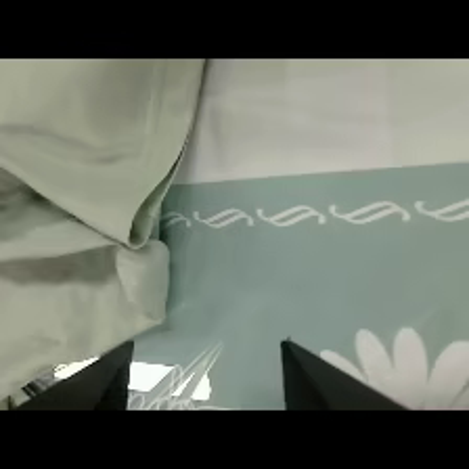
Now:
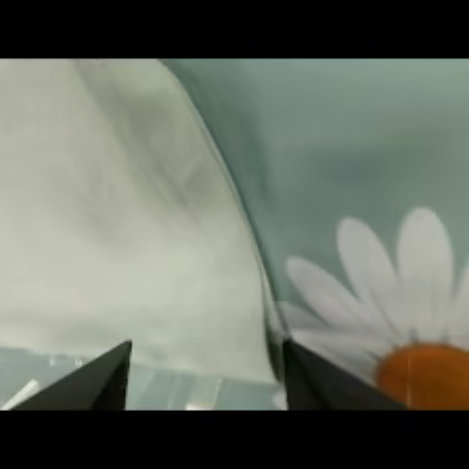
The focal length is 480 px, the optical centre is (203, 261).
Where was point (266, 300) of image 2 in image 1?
hidden
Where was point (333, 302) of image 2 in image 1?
hidden
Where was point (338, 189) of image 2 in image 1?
[353, 308]
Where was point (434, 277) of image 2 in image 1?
[412, 367]
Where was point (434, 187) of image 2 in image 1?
[411, 313]
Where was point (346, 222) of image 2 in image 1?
[358, 329]
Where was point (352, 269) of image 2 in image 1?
[360, 358]
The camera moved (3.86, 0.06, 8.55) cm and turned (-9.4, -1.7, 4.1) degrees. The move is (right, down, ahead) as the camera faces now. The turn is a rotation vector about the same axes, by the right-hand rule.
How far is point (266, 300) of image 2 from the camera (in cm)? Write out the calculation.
Same point in image 1: hidden, so can't triangulate
Estimated depth: about 17.1 cm
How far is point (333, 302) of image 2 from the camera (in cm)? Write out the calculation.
Same point in image 1: hidden, so can't triangulate
Estimated depth: about 15.8 cm
